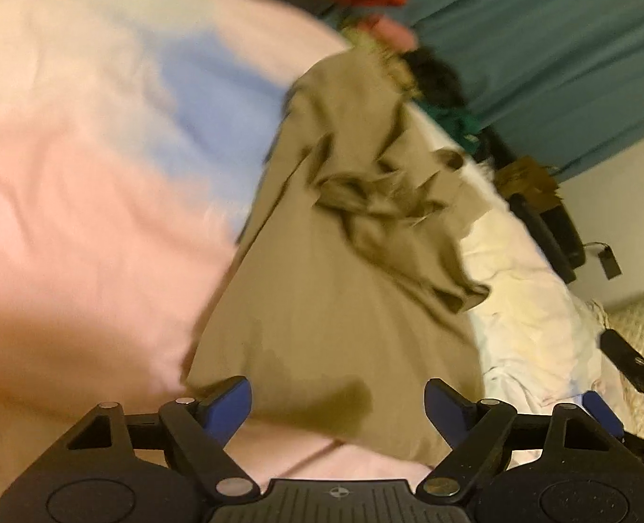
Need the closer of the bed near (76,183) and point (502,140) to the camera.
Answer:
bed near (76,183)
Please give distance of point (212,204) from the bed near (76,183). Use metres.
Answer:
0.084
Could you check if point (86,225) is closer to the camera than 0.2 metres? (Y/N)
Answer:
Y
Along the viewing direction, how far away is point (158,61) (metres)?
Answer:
0.212
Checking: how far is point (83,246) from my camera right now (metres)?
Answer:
0.142
